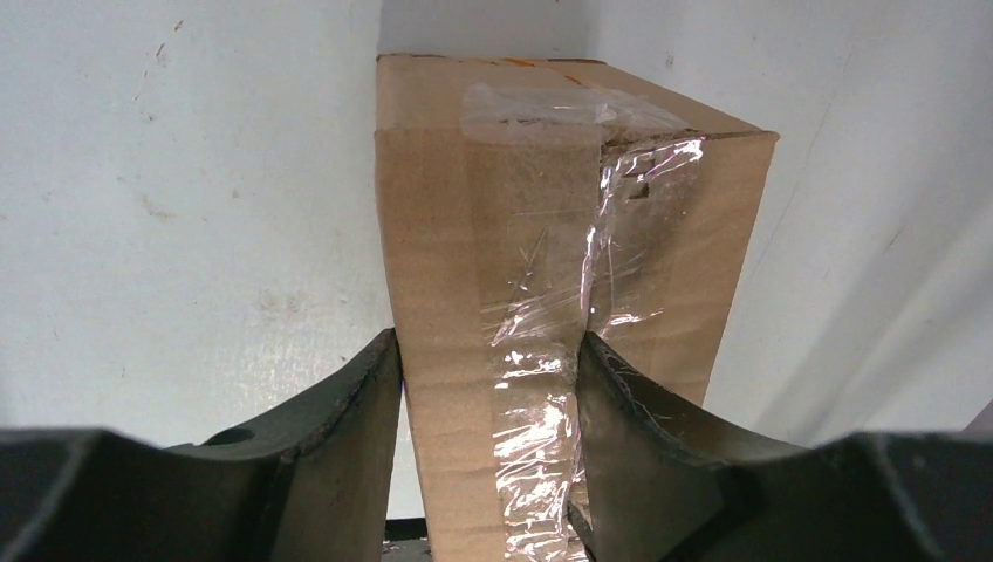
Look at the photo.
aligned with the box at column 549, row 240 within 3 centimeters? (Y/N)
N.
